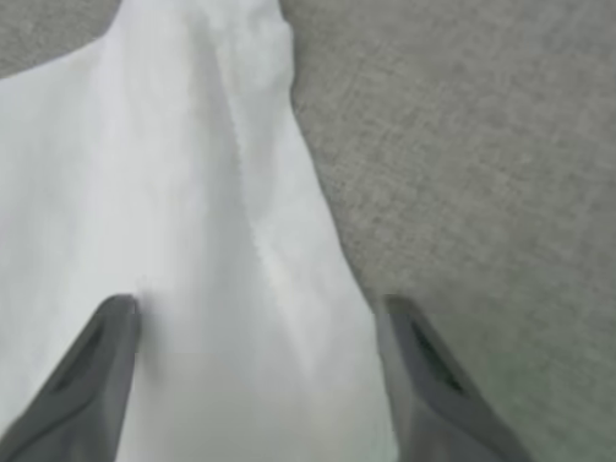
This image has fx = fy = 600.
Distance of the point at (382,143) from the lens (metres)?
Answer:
0.127
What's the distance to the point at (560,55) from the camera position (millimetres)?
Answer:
132
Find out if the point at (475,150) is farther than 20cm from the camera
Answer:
no
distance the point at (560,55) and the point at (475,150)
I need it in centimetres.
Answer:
2.8
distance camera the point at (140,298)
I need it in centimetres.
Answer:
11.0
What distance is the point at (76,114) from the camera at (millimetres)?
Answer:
124
